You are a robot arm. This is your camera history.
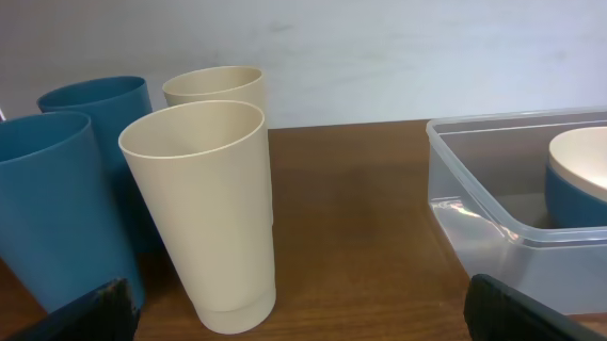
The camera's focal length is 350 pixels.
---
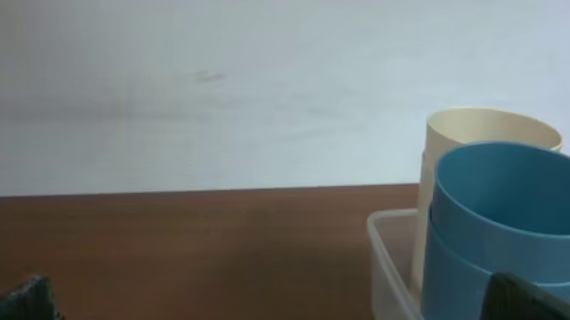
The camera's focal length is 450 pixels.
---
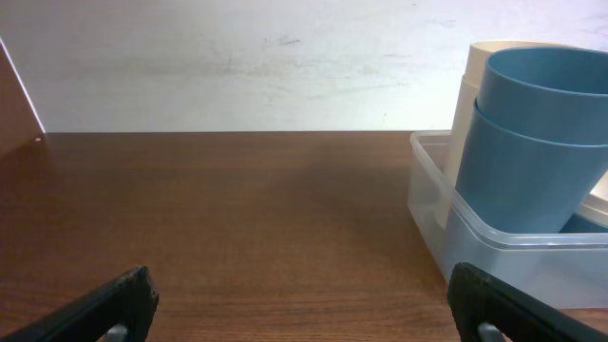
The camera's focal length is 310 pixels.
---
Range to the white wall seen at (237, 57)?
It's 0.570 m away.
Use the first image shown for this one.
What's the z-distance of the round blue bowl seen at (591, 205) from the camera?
Its depth is about 0.274 m.
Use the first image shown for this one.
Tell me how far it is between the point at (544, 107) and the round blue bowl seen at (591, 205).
About 0.422 m apart.
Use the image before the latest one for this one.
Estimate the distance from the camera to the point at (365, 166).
Roughly 0.674 m.
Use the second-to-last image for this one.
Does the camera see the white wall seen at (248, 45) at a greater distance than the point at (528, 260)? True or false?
true
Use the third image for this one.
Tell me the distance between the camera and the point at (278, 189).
It's 0.446 m away.
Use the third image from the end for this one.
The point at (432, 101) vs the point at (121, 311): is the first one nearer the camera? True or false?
false
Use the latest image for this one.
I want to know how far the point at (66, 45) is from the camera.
I'd estimate 0.564 m.
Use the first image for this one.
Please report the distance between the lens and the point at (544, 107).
I'd estimate 0.616 m.
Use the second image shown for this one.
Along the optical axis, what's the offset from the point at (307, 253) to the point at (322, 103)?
My estimate is 0.105 m.
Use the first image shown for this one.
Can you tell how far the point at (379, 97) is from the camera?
Approximately 0.610 m.
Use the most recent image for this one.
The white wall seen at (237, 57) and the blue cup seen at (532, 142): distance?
That's roughly 0.506 m.
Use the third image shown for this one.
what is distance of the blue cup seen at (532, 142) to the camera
0.182 m, roughly.
